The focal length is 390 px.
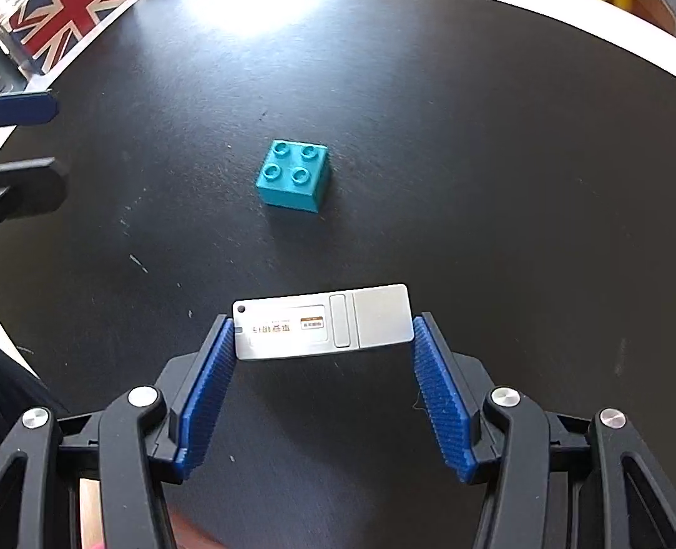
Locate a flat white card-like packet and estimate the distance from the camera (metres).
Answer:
(323, 322), 0.119 metres

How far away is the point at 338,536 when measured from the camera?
0.488 feet

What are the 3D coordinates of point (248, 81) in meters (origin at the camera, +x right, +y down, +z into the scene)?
(-0.066, -0.141, 0.251)

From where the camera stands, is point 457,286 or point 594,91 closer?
point 457,286

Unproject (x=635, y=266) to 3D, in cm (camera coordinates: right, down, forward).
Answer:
(17.2, 0.2, 17.3)

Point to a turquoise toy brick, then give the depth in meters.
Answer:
[292,174], 0.190 meters

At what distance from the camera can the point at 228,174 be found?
0.222 meters

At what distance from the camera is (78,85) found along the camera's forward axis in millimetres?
288

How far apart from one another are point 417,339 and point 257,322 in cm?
5.0

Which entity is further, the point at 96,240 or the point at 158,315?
the point at 96,240

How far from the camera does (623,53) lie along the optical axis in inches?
9.07

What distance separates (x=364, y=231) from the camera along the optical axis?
199mm

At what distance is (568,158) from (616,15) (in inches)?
9.65

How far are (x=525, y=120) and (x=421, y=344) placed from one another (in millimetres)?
183

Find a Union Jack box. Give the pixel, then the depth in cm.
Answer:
(68, 6), 28.3 cm

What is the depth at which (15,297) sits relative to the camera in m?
0.209

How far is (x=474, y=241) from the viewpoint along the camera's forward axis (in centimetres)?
19.1

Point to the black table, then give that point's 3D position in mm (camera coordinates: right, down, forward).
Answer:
(508, 135), at (107, -83, 211)

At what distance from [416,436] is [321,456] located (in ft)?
0.143

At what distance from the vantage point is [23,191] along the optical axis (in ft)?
0.293

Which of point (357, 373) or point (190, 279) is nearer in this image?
point (357, 373)
